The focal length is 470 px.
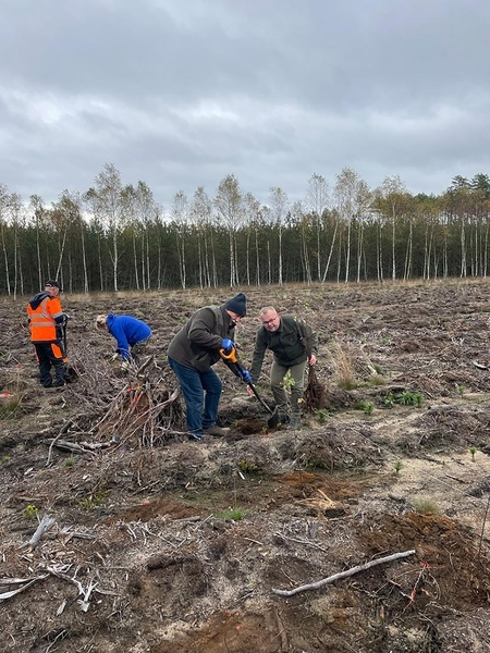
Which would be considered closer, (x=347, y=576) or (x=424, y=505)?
(x=347, y=576)

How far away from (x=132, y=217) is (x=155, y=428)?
34778 mm

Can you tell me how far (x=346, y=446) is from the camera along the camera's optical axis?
16.1 feet

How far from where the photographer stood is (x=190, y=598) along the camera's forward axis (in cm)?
289

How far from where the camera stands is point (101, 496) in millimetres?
4199

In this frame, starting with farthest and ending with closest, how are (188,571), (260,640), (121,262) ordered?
(121,262) > (188,571) > (260,640)

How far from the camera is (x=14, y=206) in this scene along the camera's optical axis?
3234 cm

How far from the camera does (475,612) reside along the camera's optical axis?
107 inches

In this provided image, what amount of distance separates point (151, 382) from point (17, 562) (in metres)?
2.94

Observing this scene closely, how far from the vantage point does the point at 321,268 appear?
42.4 m

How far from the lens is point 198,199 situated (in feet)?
131

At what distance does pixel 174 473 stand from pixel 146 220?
36726 mm

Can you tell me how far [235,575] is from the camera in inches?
120

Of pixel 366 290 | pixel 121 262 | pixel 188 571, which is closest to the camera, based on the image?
pixel 188 571

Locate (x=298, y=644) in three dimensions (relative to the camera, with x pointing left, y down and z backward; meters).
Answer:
(-0.29, 1.72, -2.56)

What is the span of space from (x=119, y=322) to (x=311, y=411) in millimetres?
3301

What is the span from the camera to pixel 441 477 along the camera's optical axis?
441 centimetres

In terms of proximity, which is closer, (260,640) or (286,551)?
(260,640)

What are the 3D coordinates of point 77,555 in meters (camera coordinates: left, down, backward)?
(1.13, 1.55, -3.19)

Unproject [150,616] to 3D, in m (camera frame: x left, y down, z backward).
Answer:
(0.55, 1.70, -2.78)

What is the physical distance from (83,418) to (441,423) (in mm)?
4306

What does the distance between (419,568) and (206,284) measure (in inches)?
1529

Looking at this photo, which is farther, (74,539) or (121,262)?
(121,262)
